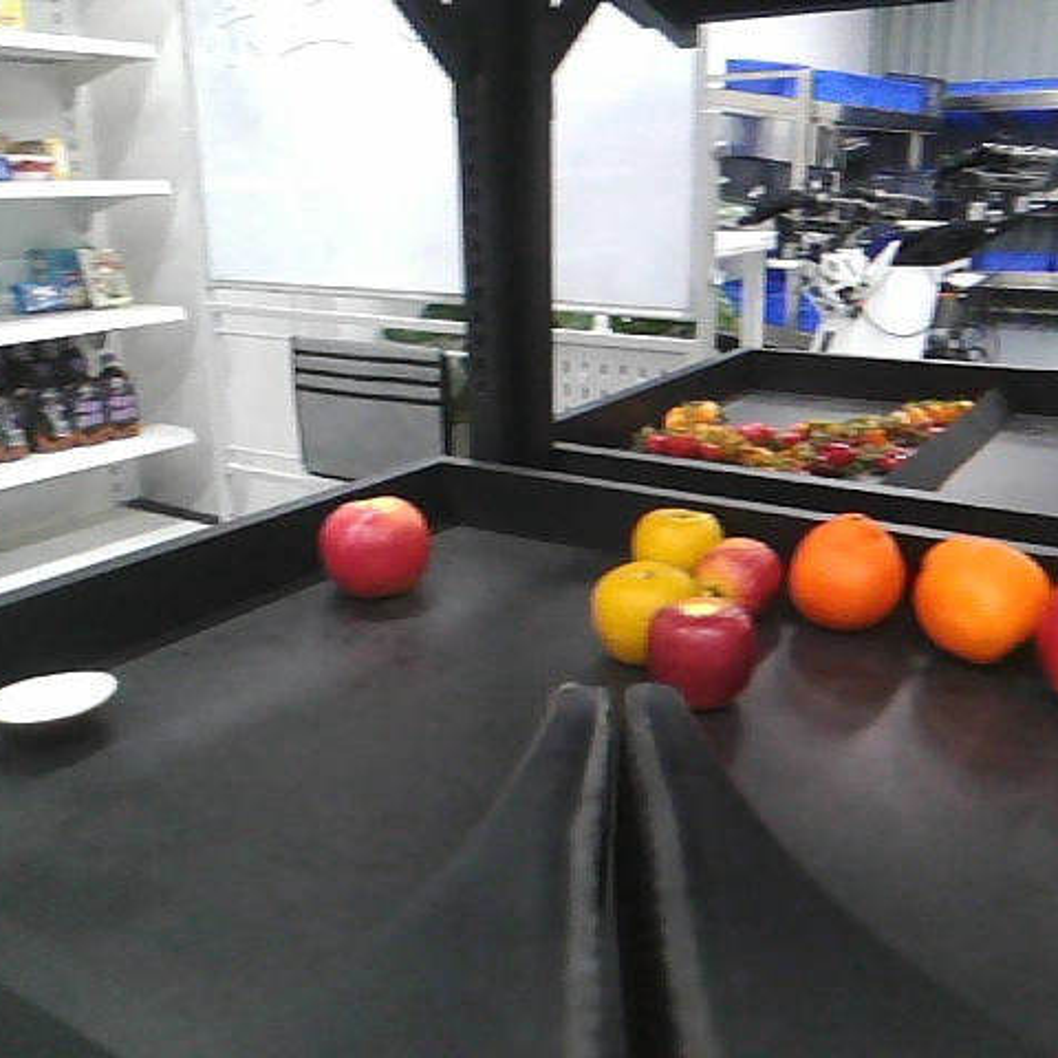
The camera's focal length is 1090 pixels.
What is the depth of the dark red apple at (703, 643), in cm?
77.3
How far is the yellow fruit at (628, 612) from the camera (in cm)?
85.0
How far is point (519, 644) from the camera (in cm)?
88.9
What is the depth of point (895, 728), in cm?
75.4
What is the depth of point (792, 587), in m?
0.918
